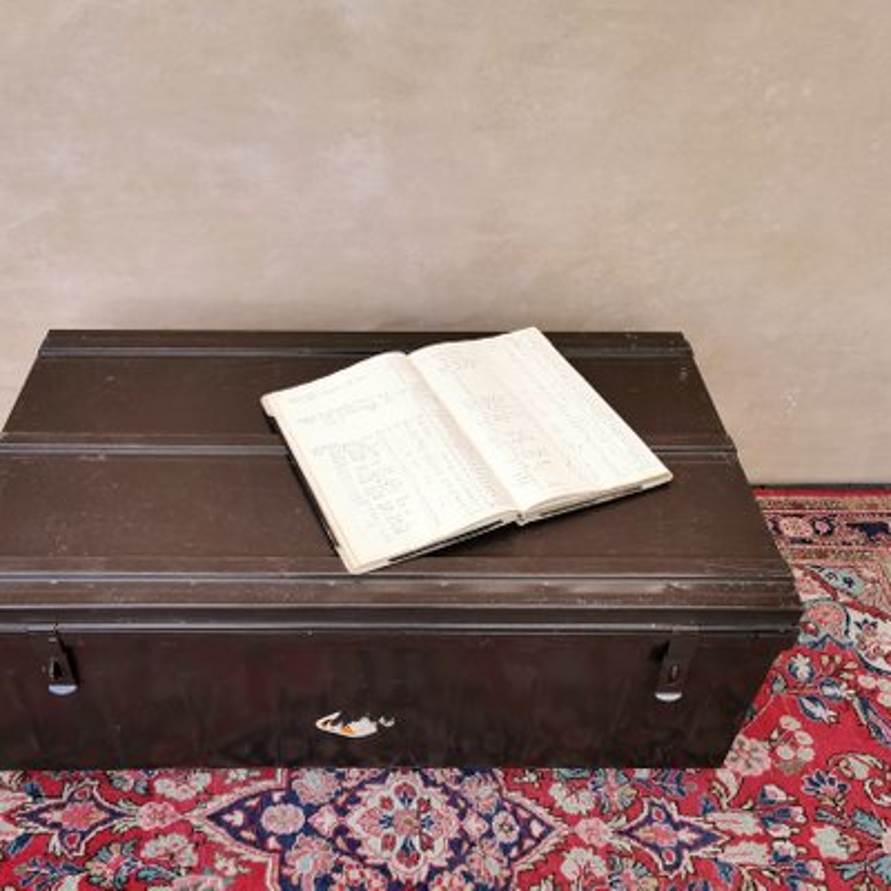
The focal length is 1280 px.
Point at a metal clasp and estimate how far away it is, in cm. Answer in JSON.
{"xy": [676, 667], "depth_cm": 131.5}
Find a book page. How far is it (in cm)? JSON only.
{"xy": [537, 419], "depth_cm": 141.9}
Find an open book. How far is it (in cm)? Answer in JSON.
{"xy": [453, 444], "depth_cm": 135.8}
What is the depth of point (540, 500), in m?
1.316
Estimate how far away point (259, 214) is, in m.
1.496
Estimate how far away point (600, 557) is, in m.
1.309
